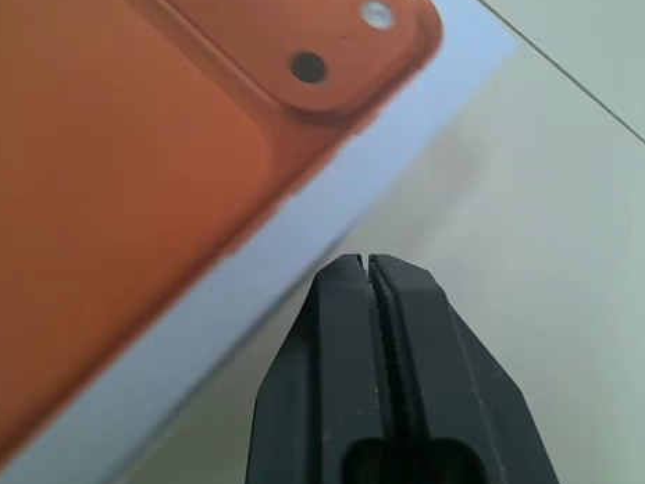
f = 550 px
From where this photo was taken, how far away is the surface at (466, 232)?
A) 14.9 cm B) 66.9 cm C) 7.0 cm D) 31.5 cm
A
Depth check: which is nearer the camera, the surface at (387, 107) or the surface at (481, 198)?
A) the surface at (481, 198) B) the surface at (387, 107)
B
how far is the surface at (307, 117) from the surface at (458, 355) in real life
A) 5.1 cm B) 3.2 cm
A
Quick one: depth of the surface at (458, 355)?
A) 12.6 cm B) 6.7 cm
B
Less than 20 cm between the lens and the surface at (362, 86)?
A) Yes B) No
A
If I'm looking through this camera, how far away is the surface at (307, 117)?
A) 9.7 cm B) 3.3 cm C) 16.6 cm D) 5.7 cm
A
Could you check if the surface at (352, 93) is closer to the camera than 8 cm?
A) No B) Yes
A
